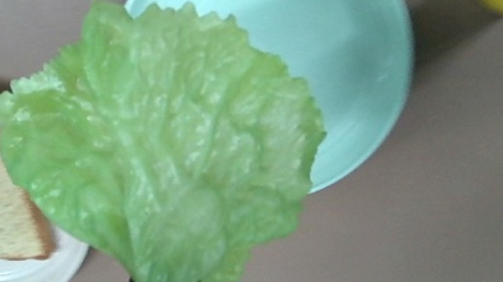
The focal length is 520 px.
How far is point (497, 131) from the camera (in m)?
0.38
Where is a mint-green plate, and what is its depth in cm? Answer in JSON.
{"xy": [315, 0], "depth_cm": 34.8}
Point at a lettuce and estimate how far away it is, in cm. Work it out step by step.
Location: (165, 139)
Endpoints: (75, 44), (265, 241)
Apparent size = sqrt((265 - 75)**2 + (241 - 44)**2) = 274 px
Physical size ~ 8.0 cm
Depth = focal length * physical size / apparent size = 520 * 8.0 / 274 = 15.2 cm
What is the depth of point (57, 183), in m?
0.14
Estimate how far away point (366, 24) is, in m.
0.35
